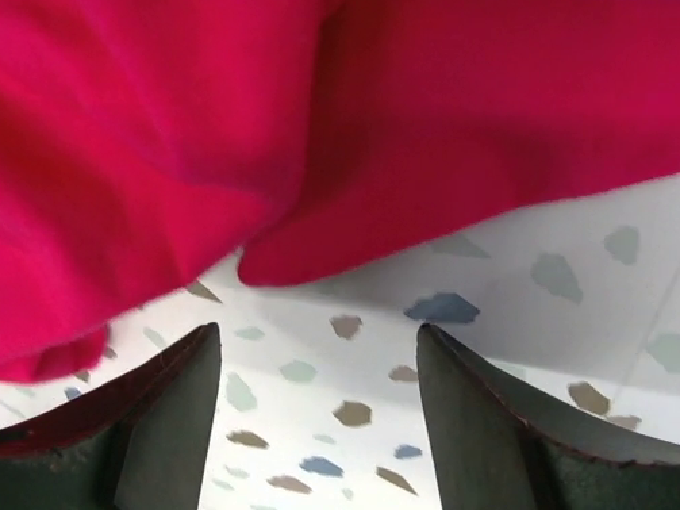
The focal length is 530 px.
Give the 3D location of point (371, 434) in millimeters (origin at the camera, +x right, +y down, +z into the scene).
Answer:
(11, 64, 186)

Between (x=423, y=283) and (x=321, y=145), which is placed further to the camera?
(x=423, y=283)

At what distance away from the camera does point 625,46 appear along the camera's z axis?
0.299ft

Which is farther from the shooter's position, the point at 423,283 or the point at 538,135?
the point at 423,283

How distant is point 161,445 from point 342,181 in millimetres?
68

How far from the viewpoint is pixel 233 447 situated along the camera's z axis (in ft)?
0.728

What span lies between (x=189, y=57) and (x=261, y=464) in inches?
7.34

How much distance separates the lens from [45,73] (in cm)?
10.8

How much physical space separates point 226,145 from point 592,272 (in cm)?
8.7

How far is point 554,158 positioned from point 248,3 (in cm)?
6.6

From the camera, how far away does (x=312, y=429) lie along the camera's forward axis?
19.5 centimetres

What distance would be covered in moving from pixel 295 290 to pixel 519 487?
0.092m

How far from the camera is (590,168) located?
0.107 meters

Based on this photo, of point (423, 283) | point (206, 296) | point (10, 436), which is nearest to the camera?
point (10, 436)

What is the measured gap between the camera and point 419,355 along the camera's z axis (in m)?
0.152

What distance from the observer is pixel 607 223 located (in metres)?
0.115

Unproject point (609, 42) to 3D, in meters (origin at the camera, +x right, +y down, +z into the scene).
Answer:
(0.045, -0.036, 0.092)

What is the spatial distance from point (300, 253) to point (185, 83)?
0.065 metres

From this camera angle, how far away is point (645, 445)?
69 mm

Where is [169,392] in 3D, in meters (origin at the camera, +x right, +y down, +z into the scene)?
(-0.033, 0.026, 0.100)

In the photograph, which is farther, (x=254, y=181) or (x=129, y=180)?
(x=129, y=180)

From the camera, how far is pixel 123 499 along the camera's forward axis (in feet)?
0.250

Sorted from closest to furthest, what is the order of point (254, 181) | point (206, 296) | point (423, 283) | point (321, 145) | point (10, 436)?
point (10, 436) → point (254, 181) → point (321, 145) → point (423, 283) → point (206, 296)
